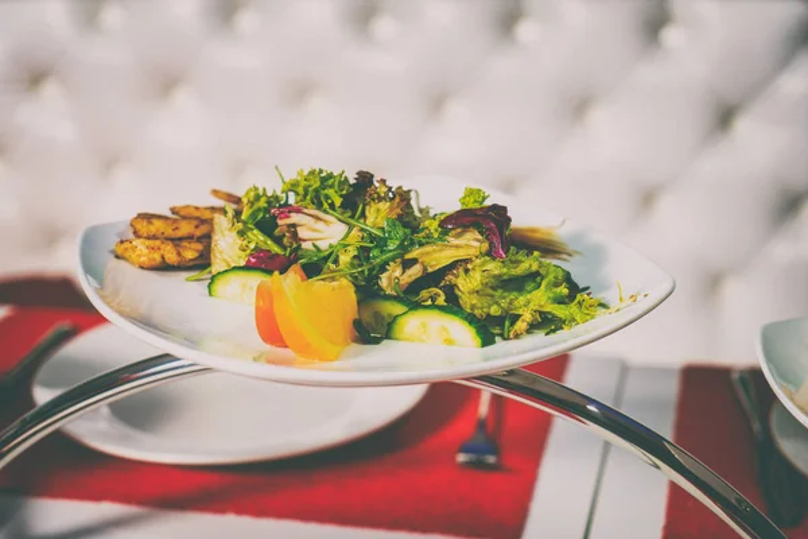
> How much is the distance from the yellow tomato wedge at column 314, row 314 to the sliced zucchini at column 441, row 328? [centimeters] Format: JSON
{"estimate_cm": 6.0}
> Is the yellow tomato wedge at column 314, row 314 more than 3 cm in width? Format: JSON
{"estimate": true}
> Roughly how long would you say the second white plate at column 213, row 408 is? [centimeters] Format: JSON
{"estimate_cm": 22.7}
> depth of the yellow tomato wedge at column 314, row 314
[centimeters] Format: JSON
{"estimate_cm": 55.8}
